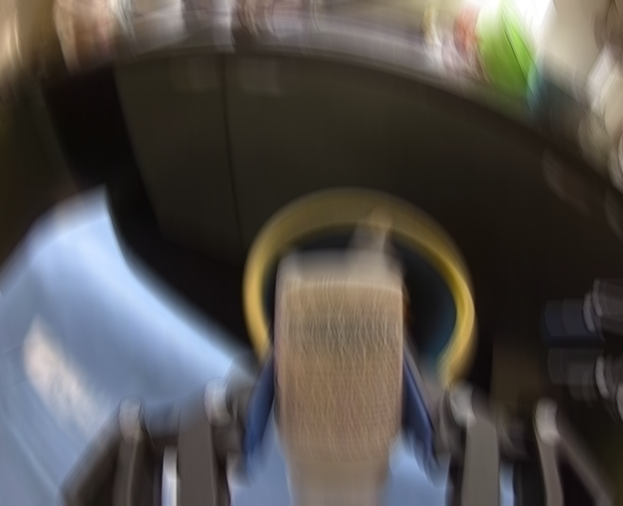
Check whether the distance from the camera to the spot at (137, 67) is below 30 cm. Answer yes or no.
no
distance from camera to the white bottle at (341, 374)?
8.1 cm
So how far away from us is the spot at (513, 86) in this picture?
45.7 cm
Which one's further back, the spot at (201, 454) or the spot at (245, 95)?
the spot at (245, 95)
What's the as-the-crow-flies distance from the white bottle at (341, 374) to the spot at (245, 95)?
59.9 cm
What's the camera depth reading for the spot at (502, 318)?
75.9 cm
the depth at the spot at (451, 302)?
29.7 cm
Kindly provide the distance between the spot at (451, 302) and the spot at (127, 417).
31.4 cm
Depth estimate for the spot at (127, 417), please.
6.5 cm
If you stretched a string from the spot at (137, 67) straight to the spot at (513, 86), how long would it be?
87.8 cm
